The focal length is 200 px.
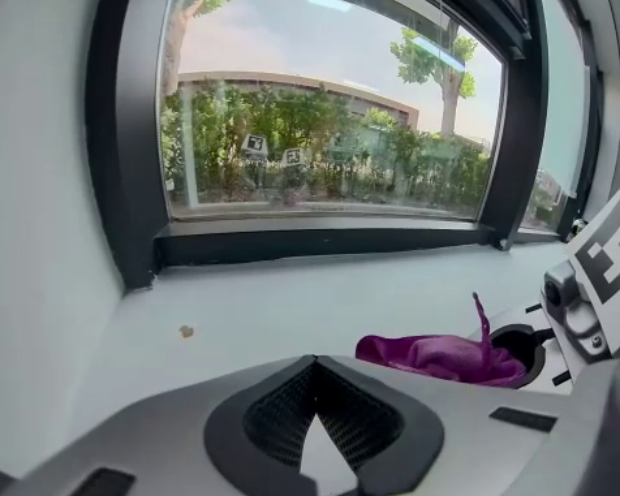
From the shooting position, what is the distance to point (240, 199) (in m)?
0.355

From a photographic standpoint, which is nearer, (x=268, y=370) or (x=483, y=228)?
(x=268, y=370)

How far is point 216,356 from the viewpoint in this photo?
6.24 inches

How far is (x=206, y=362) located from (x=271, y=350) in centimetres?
6.2

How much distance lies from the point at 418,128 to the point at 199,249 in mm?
508

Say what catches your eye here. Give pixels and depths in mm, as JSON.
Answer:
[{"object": "sill", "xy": [284, 309], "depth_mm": 225}]

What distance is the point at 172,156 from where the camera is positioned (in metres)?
0.284

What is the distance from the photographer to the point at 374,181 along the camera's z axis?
413mm

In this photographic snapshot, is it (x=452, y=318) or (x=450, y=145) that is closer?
(x=452, y=318)

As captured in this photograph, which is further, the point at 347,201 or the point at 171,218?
the point at 347,201

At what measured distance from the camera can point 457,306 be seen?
9.78 inches

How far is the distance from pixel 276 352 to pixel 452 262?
15.79 inches

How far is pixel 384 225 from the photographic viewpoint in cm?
36.5

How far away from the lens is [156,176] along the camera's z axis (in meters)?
0.250

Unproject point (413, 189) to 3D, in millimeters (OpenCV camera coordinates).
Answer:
(255, -148, 447)

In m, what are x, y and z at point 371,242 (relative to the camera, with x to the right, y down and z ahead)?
(0.115, -0.010, 0.358)

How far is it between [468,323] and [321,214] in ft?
1.025

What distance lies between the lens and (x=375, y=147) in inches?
14.97
